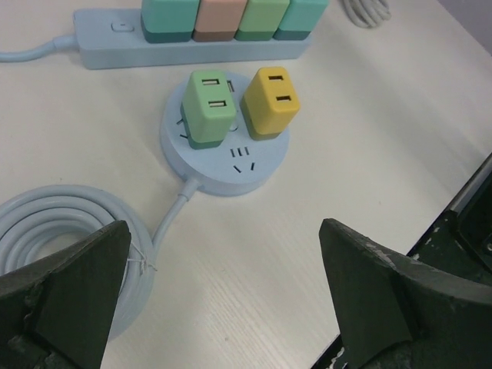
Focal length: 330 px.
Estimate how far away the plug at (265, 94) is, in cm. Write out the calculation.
Real size ≈ 5.1 cm
Edge pixels: (258, 70), (279, 134)
Apparent size = √((279 - 258)² + (134 - 70)²) = 67 px
Depth = focal length × real size / apparent size = 330 × 5.1 / 67 = 25.1 cm
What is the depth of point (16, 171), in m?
0.240
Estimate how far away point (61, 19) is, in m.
0.299
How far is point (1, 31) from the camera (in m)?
0.278
